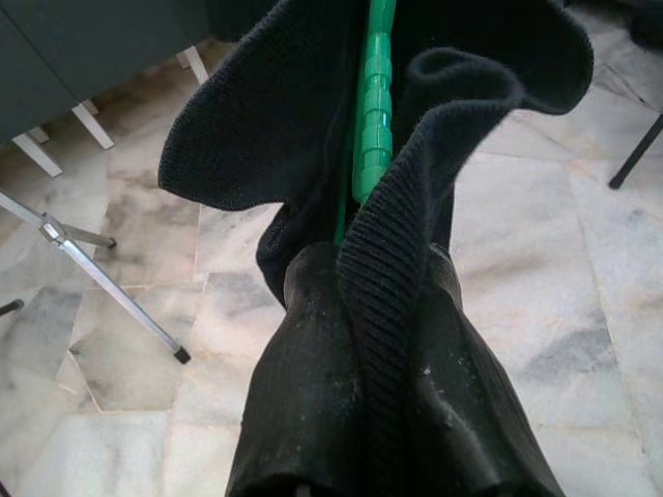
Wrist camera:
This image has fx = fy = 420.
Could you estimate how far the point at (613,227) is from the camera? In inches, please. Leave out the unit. 35.5
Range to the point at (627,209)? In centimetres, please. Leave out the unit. 91.6
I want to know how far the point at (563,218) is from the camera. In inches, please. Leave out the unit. 36.8
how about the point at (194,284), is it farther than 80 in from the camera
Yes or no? no
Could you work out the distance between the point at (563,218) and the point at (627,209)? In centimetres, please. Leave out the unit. 13.5
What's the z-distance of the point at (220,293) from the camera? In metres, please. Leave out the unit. 0.995
